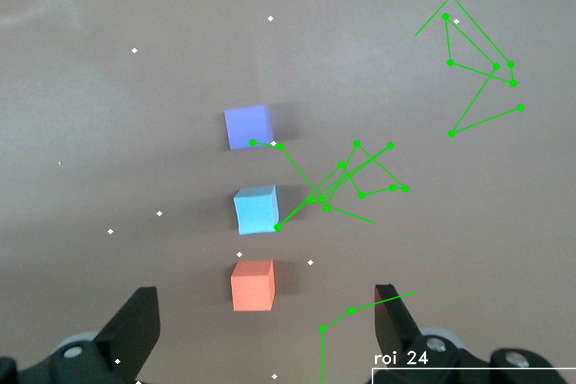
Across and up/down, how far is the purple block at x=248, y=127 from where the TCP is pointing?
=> 4.9 cm to the left, then 5.9 cm up
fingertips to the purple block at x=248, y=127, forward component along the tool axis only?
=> 39.1 cm
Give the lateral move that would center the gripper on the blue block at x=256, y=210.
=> 4.0 cm to the left
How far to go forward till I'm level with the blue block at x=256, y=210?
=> 40.0 cm
